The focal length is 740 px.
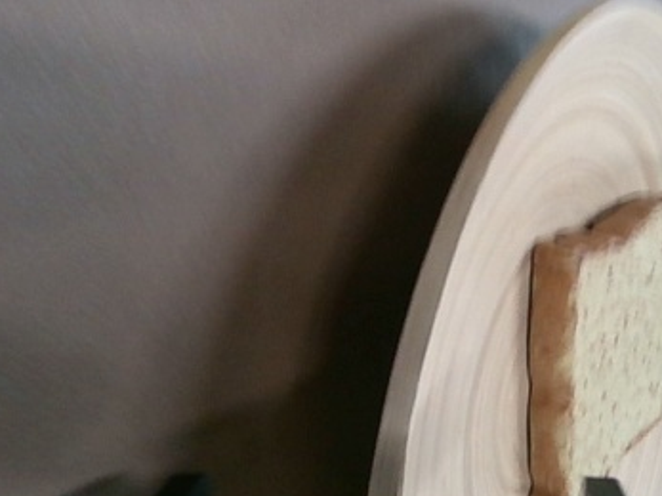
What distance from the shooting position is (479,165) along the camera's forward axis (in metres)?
0.17

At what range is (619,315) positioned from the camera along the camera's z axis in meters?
0.28

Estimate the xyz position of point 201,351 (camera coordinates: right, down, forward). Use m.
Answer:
(-0.028, 0.023, 0.168)

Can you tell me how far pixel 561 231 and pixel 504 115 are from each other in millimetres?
101

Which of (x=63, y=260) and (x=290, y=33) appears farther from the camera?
(x=290, y=33)

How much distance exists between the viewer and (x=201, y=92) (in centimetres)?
15.9

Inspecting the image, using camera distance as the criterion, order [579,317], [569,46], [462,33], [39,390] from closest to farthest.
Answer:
1. [39,390]
2. [569,46]
3. [462,33]
4. [579,317]

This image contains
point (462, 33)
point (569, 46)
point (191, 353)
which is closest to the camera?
point (191, 353)

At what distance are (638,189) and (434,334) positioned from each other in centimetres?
19.2

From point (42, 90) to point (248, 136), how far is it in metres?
0.05

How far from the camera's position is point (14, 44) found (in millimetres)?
129

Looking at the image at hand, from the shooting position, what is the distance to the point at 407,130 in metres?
0.22

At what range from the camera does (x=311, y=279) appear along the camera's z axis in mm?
193

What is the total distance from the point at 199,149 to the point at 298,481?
0.305 ft

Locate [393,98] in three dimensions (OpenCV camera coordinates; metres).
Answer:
(0.018, -0.042, 0.210)

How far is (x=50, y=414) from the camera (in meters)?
0.14

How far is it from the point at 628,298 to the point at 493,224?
3.95 inches

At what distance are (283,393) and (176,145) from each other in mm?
69

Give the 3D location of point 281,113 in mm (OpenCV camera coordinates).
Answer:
(-11, -32, 177)

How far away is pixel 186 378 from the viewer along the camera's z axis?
0.544 feet

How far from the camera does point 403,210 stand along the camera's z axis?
22.1cm

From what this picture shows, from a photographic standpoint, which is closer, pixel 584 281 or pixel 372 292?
pixel 372 292

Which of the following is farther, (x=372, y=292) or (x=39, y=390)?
(x=372, y=292)
